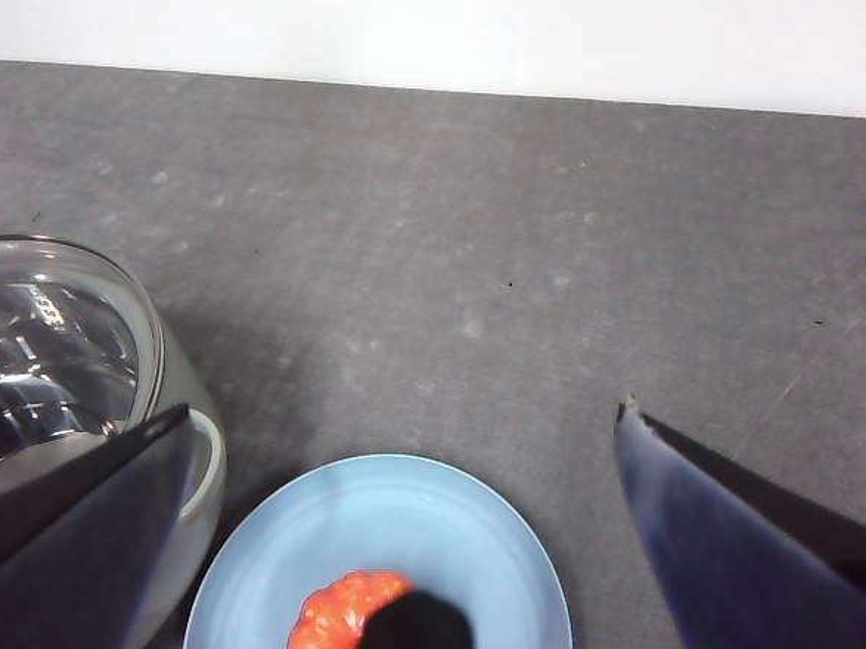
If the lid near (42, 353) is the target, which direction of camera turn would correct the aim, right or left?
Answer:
Left.
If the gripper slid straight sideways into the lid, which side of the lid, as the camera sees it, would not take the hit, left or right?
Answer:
Left.
